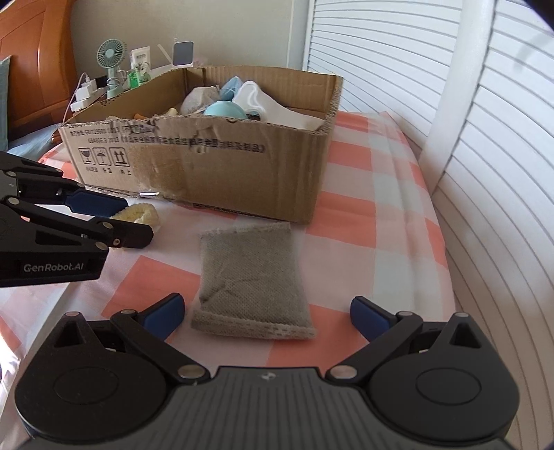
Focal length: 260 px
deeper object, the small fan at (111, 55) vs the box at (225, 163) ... small fan
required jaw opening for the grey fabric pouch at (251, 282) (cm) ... 6.3
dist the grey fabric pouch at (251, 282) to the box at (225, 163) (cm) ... 7.9
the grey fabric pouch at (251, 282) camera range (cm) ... 15.2
